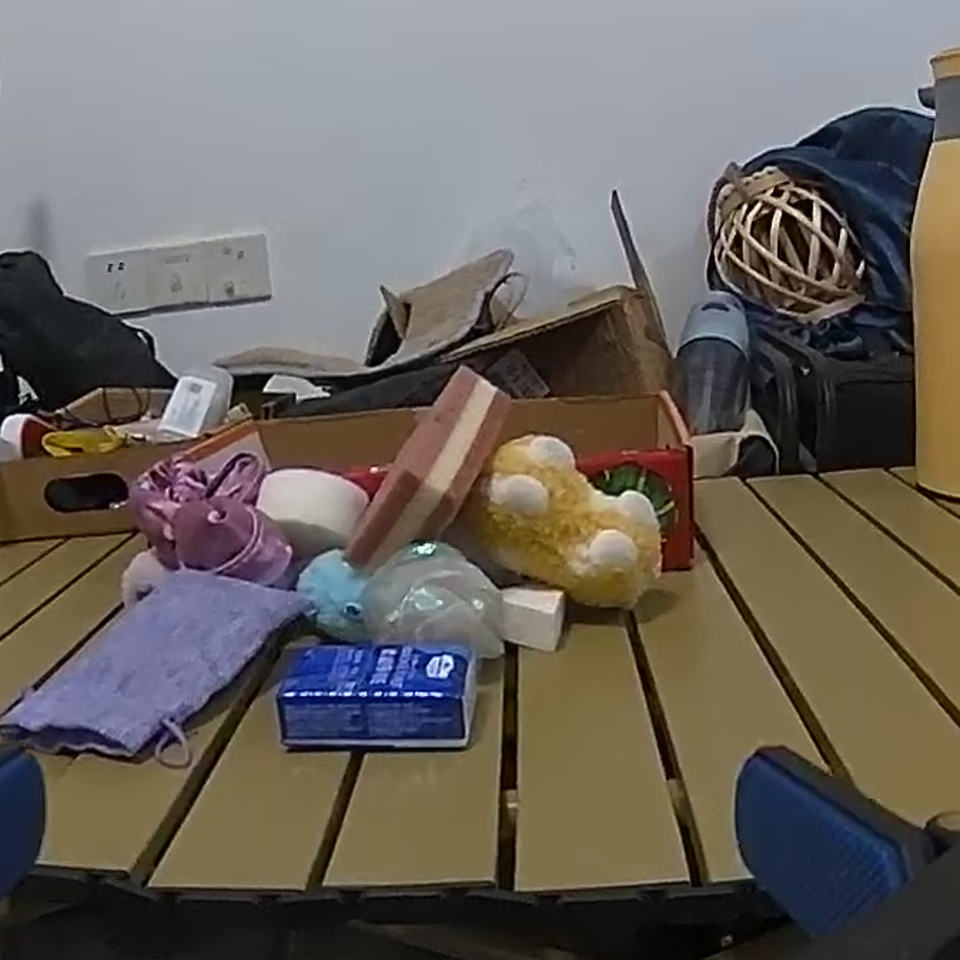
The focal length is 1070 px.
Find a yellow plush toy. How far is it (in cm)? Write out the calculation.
Location: (557, 539)
Edges: (482, 473), (653, 586)
Size in pixels = sqrt((653 - 482)^2 + (586 - 473)^2) = 205 px
Real size ≈ 10.1 cm
Depth = focal length * real size / size in pixels = 1070 * 10.1 / 205 = 52.7 cm
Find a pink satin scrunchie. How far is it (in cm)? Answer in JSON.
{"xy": [207, 518], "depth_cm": 50.6}
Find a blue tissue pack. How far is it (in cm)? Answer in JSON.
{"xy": [381, 692], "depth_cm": 40.4}
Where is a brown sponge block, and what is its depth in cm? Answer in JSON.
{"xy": [442, 461], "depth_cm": 47.9}
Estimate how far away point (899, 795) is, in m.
0.319
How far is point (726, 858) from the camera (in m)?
0.302
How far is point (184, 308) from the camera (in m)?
1.392
